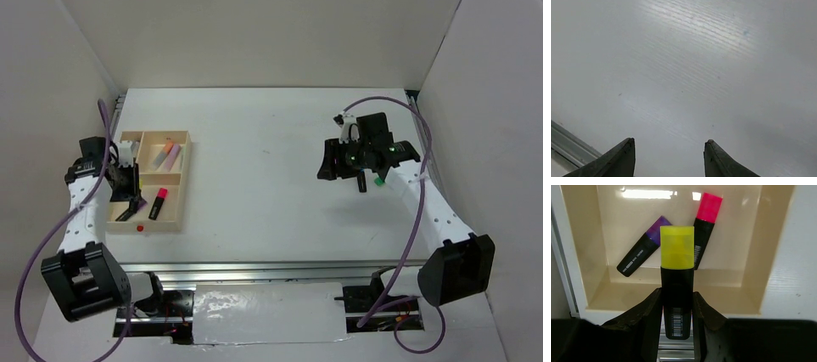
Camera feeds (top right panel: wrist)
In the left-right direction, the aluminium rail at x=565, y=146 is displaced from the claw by 7.7 in left.
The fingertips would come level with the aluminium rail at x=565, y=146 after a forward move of 6.1 in.
